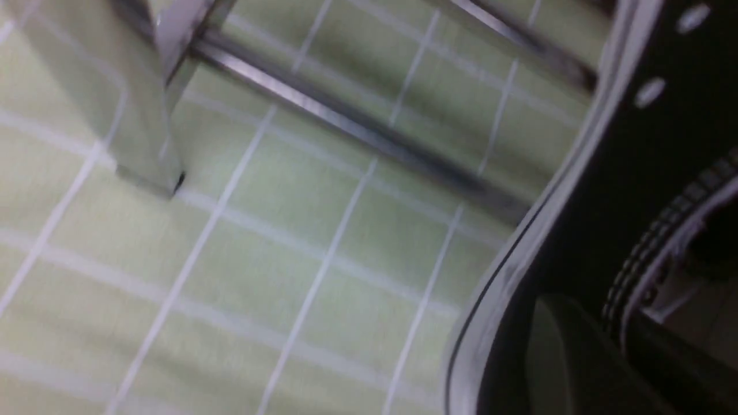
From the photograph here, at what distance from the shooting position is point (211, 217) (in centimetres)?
20.4

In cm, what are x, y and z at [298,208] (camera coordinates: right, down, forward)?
(-3.0, -0.2, 21.7)

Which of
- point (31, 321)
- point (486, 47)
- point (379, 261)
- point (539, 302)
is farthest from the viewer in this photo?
point (486, 47)

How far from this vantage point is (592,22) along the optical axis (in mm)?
290

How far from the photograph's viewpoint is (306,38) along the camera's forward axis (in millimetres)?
230

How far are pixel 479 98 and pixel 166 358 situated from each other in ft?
0.593

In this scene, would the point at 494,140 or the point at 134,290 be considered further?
the point at 494,140

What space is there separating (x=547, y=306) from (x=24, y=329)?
0.171m

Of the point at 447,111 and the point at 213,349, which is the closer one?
the point at 213,349

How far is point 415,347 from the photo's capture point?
0.225 m

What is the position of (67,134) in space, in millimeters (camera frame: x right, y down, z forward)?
(-111, -29, 191)

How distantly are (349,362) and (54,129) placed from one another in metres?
0.143

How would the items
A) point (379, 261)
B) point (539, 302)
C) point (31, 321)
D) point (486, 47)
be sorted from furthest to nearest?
1. point (486, 47)
2. point (379, 261)
3. point (31, 321)
4. point (539, 302)

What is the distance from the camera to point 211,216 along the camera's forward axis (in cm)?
20.5

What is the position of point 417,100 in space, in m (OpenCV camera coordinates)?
(0.021, -0.054, 0.245)

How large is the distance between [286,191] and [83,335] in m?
0.090

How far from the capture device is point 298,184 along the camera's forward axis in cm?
21.9

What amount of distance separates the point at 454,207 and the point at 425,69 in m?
0.067

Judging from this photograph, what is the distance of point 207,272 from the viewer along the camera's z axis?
201 millimetres

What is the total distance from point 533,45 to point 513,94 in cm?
3.0

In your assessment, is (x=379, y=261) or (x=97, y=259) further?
(x=379, y=261)

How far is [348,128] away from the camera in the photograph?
0.756ft

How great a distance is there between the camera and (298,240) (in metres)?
0.215
